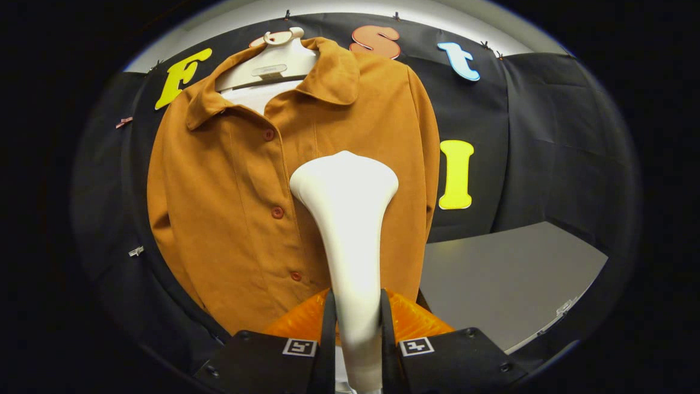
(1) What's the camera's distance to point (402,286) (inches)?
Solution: 9 inches
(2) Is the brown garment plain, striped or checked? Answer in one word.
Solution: Plain
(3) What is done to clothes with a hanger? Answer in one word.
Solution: Hanging
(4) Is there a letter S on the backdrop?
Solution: Yes, there is a letter S on the backdrop.
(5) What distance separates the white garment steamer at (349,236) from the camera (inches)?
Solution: 5 inches
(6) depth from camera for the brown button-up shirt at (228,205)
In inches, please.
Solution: 8 inches
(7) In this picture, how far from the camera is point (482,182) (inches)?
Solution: 31 inches
